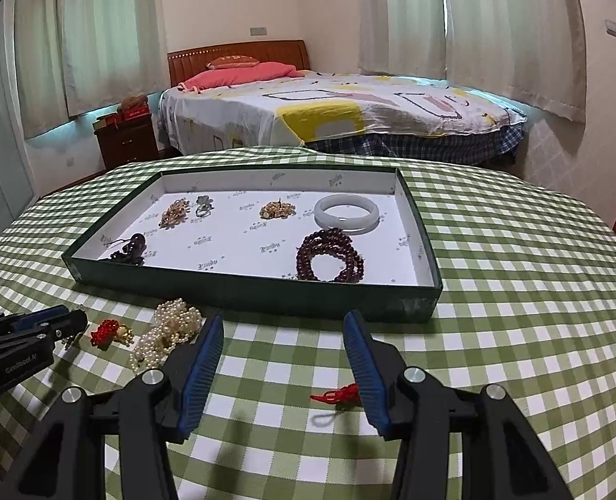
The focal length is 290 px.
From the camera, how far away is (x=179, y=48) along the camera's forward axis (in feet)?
6.15

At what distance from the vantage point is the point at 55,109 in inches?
55.18

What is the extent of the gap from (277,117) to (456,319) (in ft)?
1.68

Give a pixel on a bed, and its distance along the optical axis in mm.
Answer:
(337, 114), 606 mm

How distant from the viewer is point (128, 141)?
5.724 ft

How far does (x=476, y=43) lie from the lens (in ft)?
3.60

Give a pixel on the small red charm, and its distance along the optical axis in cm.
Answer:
[337, 395], 14.6 cm

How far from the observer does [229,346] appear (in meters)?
0.18

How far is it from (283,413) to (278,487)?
45 mm

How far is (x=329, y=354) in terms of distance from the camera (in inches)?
6.87

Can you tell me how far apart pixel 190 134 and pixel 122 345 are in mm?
1300

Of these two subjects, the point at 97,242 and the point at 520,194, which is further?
the point at 520,194

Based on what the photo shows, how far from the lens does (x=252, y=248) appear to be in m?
0.27

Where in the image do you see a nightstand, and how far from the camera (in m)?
[127,145], 1.750 m

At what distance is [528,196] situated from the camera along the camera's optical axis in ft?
1.21

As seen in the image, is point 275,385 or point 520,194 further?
point 520,194

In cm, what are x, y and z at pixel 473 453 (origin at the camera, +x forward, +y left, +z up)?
(4.8, -4.1, -4.8)

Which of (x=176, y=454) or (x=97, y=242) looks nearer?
(x=176, y=454)

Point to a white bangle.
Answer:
(346, 213)

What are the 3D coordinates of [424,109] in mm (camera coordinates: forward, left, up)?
(835, -401, 468)

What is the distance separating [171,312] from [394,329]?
0.500ft

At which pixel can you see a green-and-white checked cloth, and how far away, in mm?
(526, 303), 195 mm
